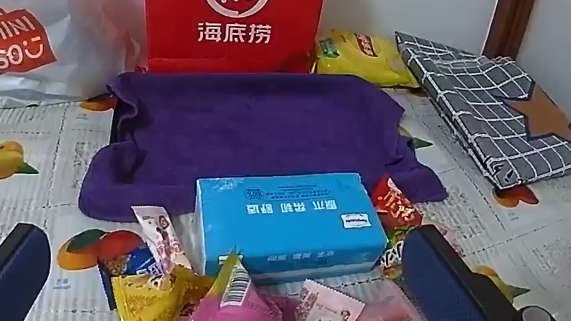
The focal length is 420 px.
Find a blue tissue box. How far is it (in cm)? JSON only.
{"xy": [294, 226], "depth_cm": 32.8}
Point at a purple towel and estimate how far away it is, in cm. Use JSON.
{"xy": [179, 127], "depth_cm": 50.9}
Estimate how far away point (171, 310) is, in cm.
26.7
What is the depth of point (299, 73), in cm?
56.7
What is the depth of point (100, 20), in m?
0.503
